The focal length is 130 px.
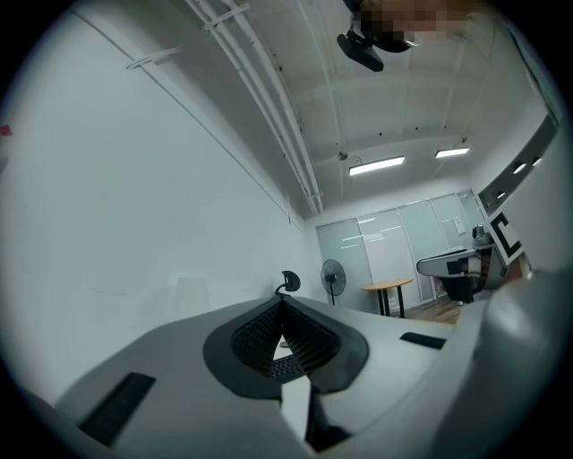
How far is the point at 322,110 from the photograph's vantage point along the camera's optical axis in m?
2.078

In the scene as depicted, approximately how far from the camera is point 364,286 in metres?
2.711

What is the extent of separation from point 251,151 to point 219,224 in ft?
4.173

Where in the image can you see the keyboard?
(289, 366)

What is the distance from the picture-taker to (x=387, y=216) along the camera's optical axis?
3.086m

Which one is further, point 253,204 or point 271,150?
point 271,150

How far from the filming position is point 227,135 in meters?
1.166

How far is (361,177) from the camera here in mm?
3650

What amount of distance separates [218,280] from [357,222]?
349.8 cm

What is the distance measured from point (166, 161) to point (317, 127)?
2.895 m

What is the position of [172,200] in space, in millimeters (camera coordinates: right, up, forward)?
(-553, 138, 537)

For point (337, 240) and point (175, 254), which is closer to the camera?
point (175, 254)

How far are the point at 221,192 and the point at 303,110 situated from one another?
8.059 feet

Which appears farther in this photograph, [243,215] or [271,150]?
[271,150]

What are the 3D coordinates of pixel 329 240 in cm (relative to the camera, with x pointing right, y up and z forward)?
(113.8, -31.1, 340.2)

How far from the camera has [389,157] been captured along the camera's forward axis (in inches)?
112.33

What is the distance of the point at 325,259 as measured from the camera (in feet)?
10.698

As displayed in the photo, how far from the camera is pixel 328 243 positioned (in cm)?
338.9
